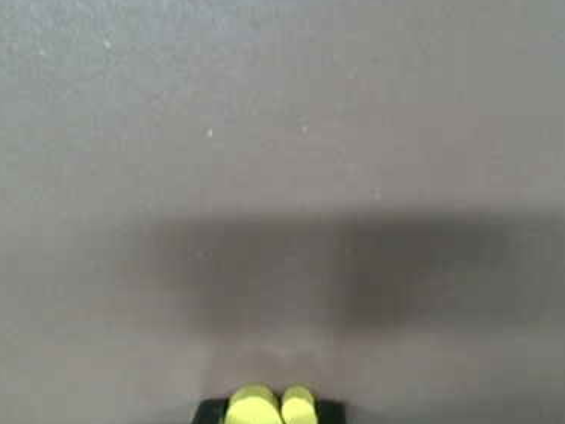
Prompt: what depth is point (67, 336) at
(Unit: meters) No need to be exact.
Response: 0.15 meters

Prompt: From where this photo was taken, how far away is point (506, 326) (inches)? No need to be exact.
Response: 6 inches

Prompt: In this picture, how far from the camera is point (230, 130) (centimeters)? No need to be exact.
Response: 14 centimeters

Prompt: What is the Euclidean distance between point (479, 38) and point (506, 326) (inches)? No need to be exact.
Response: 3 inches

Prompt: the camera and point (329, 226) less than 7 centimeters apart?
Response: No

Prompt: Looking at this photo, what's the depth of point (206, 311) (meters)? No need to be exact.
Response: 0.15 meters

